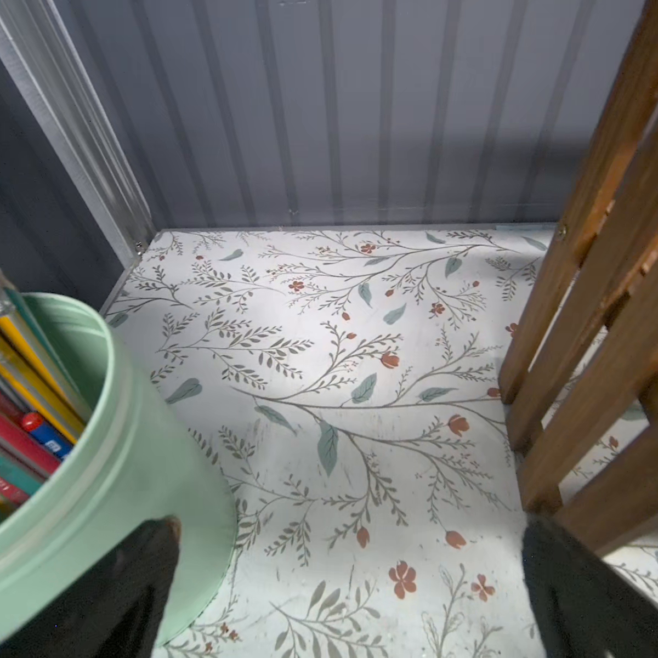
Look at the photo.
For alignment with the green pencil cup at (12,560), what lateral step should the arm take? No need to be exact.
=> Left by 9 cm
